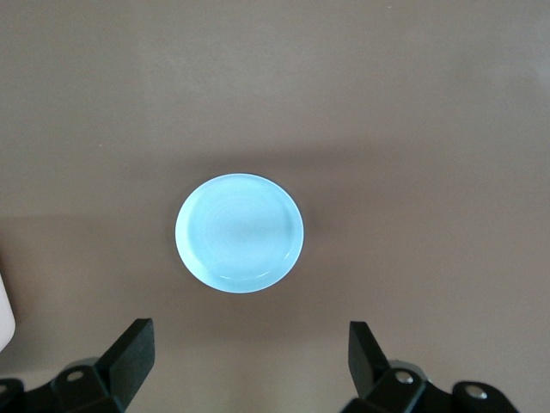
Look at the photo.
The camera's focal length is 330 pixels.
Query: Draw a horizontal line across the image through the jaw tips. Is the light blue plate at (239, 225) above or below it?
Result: The light blue plate at (239, 225) appears above the jaw tips in the image.
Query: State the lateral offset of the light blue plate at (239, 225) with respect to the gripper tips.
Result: About 0.042 m to the left, I think.
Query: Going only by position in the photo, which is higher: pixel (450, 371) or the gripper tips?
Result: The gripper tips are higher in the photo.
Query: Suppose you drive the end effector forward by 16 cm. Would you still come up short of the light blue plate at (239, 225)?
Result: yes
